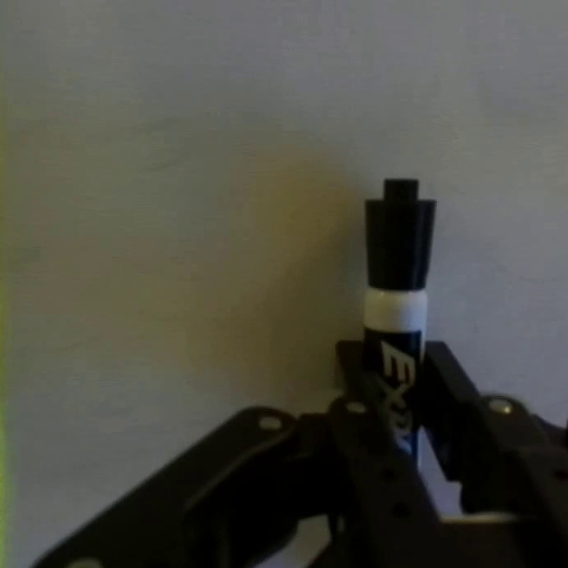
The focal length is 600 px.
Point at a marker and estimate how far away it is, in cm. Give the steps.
Pixel: (400, 215)
Edge pixels: (363, 315), (425, 320)
Size in the image = sqrt((425 - 363)^2 + (320 - 315)^2) = 62 px
Physical size ≈ 1.6 cm
Depth = focal length * physical size / size in the image = 600 * 1.6 / 62 = 15.5 cm
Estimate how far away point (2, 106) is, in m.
0.164
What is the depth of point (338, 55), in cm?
16.5
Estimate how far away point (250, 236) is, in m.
0.173
